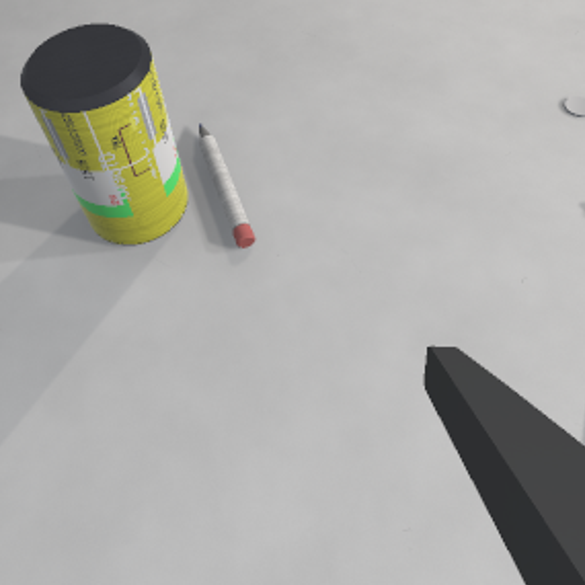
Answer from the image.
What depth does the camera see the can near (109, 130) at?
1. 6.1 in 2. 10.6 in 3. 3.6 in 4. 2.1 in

2

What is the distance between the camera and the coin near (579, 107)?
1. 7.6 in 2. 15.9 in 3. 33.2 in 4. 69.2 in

2

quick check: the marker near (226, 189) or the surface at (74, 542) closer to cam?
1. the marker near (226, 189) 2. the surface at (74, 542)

2

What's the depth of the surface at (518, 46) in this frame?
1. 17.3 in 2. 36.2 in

1

